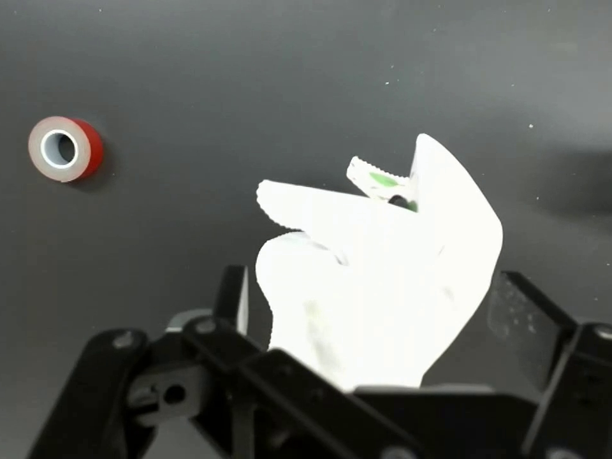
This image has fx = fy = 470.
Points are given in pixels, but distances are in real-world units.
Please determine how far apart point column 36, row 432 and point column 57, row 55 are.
36.6 cm
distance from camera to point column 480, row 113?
38.7 cm
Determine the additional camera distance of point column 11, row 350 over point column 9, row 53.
5.9 cm
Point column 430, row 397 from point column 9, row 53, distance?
43.5 cm
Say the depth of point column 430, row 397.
9.6 cm
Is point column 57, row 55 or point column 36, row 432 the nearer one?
point column 57, row 55
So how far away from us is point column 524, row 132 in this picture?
39.0 cm
